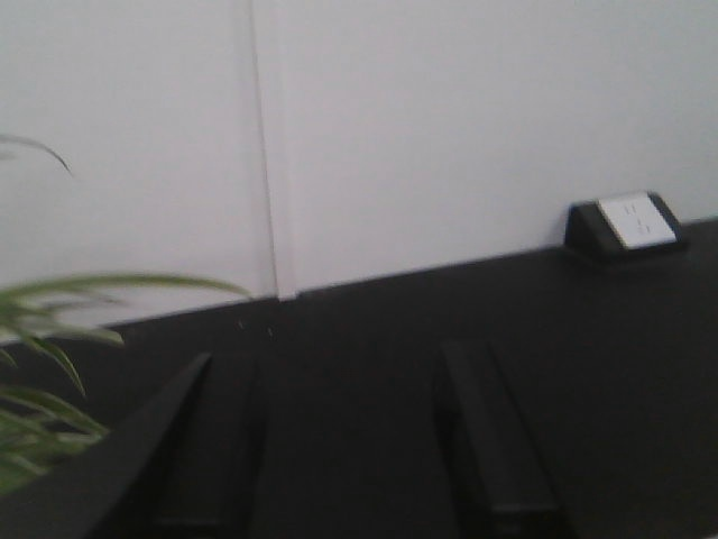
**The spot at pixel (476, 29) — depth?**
675 millimeters.

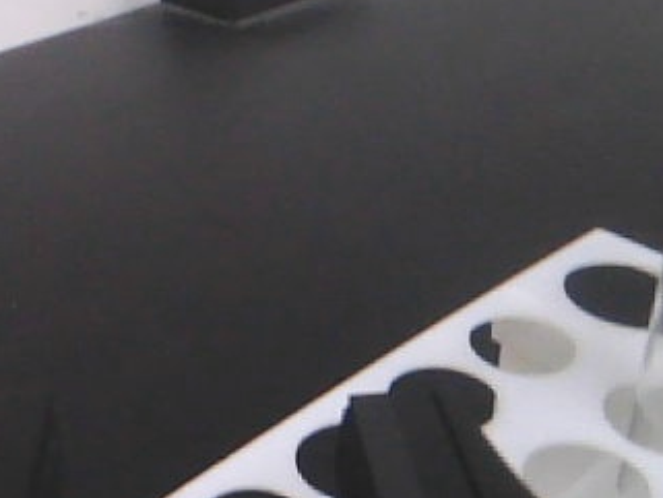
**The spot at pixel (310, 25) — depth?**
723 millimeters.

